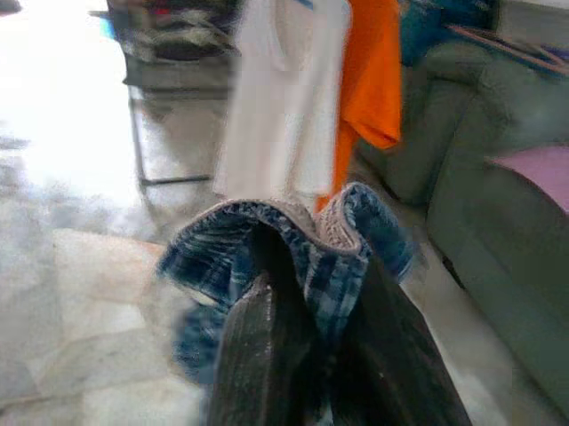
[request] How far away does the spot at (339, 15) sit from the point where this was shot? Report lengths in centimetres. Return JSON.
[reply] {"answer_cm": 58.8}
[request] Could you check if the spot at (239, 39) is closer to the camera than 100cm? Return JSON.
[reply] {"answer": true}
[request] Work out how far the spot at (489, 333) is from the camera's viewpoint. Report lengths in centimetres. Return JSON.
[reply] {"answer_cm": 93.8}
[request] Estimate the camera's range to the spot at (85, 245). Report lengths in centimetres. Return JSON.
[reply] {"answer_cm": 100.2}
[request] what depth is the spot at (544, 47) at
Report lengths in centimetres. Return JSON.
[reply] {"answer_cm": 90.3}
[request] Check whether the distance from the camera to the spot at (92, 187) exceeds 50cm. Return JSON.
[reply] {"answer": true}
